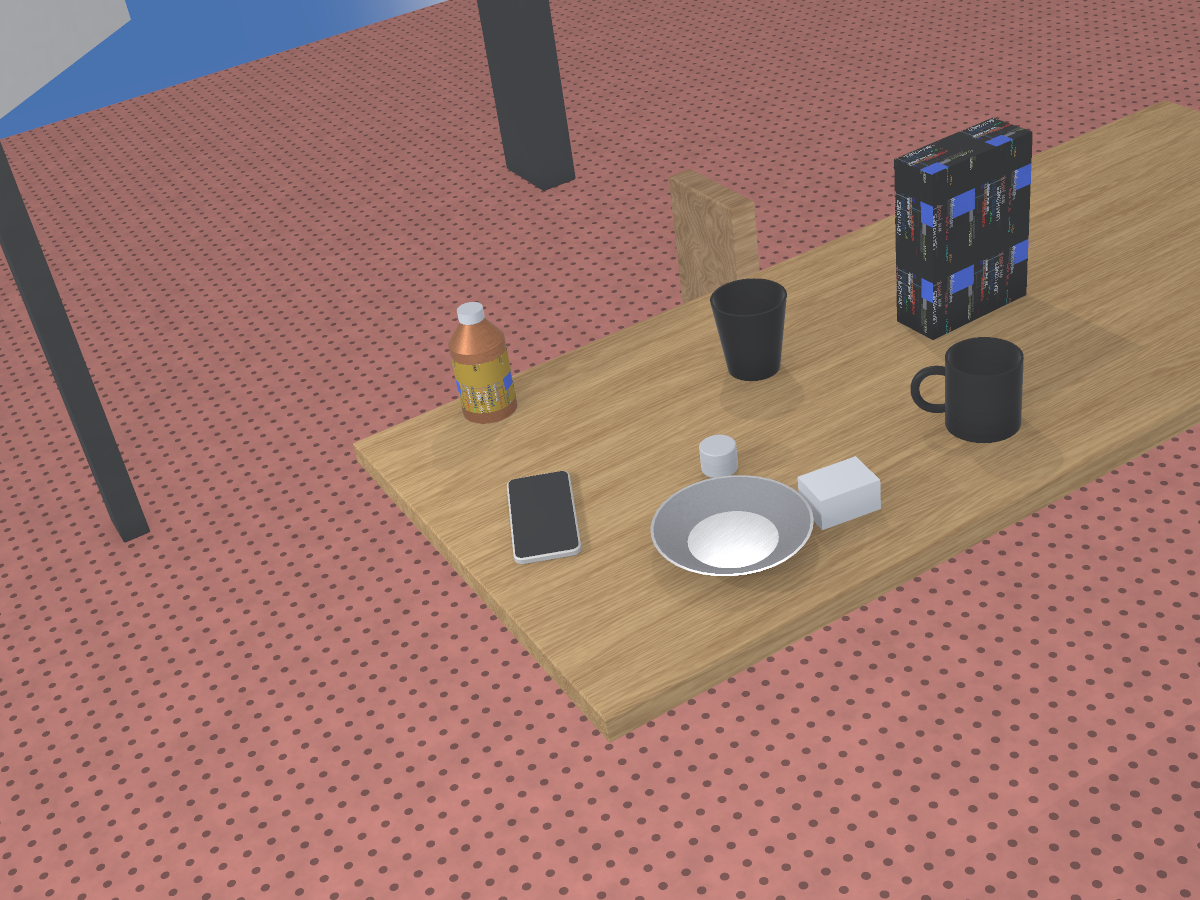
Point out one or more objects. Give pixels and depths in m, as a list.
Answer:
- phone [543,517]: 1.556 m
- cup [754,333]: 1.687 m

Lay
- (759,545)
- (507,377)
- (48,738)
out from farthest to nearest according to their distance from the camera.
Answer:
(48,738) > (507,377) > (759,545)

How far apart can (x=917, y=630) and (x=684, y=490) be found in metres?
1.296

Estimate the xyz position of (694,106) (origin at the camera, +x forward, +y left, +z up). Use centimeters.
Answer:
(489.0, -31.4, 114.1)

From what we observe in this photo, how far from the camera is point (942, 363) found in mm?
1714

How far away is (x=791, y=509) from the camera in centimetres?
150.0

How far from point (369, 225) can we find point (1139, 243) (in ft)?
9.684

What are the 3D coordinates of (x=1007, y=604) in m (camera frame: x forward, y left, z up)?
(2.725, -0.755, -0.286)

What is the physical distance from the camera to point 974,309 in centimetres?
177.3

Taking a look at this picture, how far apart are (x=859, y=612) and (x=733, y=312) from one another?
1.157m

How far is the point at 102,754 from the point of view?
2.712 m

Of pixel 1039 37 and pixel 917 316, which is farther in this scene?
pixel 1039 37

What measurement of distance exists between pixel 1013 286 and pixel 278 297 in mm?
2746

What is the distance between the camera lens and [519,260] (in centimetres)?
413.4

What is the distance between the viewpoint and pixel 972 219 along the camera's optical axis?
170.2 cm

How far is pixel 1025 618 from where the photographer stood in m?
2.689

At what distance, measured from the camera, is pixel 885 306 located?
1837 millimetres

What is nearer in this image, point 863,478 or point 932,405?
point 863,478
